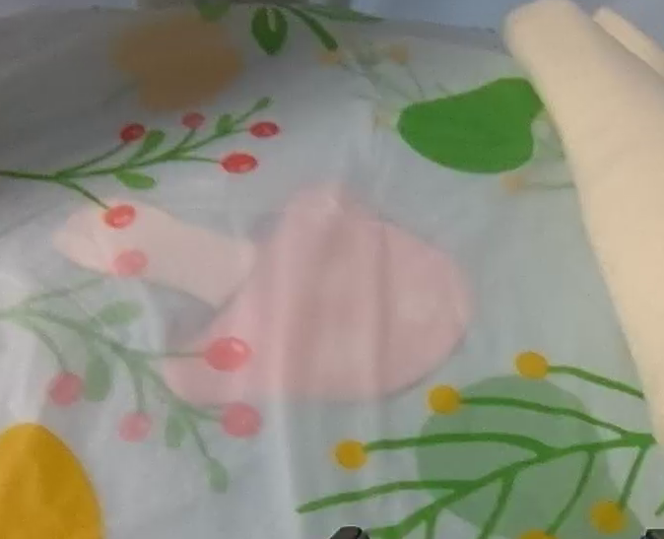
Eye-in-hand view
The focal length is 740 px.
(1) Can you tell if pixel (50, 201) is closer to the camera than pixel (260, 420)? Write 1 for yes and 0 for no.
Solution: 0
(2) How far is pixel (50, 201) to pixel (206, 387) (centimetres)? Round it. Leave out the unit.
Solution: 11
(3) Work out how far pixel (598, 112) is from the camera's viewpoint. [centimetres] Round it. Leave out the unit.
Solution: 27
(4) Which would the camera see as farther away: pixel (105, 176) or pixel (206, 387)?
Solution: pixel (105, 176)
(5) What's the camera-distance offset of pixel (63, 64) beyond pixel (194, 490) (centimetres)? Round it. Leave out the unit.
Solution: 13
